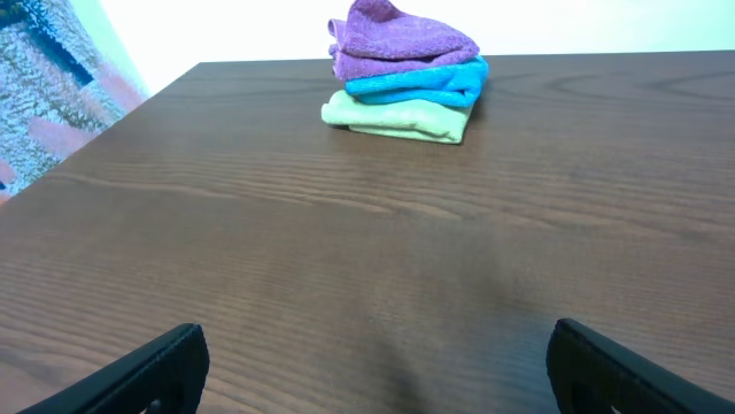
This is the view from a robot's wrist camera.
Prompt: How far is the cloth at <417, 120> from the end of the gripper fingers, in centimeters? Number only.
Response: 31.7

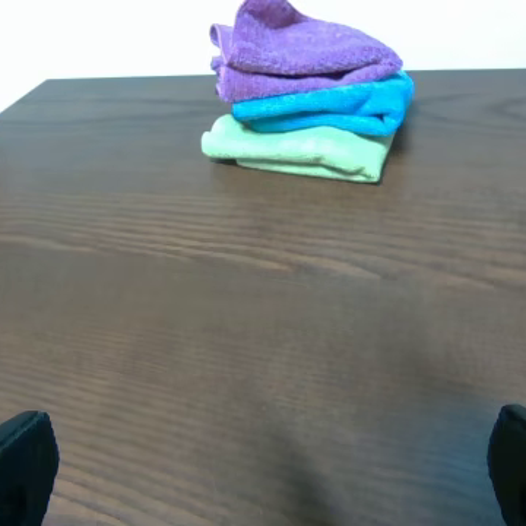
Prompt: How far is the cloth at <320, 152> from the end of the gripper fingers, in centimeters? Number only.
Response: 31.8

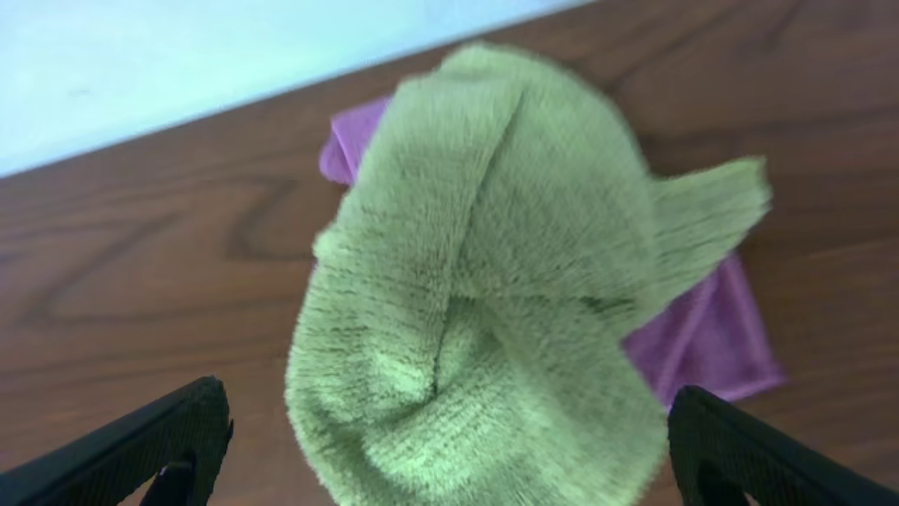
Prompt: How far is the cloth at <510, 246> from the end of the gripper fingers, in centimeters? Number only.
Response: 7.4

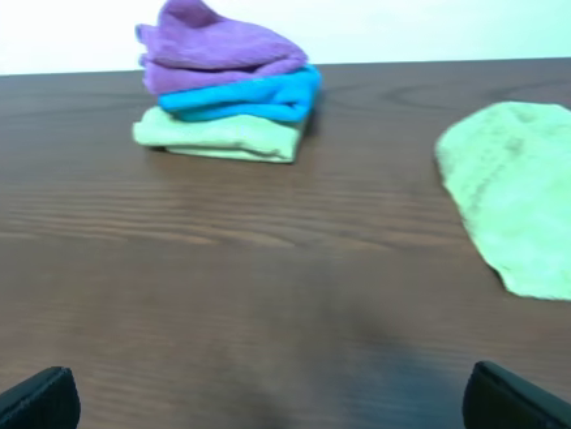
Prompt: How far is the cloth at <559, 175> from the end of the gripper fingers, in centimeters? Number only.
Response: 29.0

